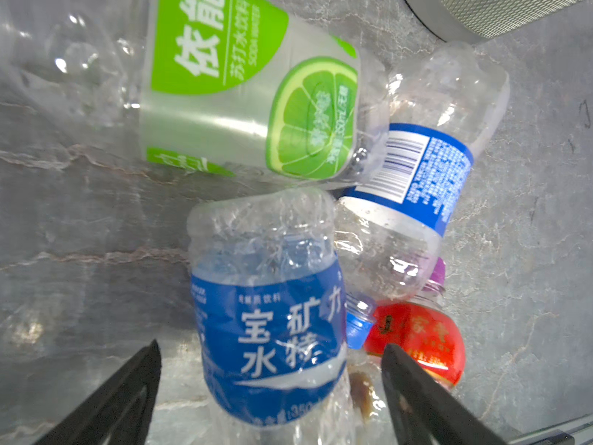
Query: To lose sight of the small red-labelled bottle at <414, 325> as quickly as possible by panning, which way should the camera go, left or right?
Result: left
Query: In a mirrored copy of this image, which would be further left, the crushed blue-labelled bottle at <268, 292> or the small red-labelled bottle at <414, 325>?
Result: the small red-labelled bottle
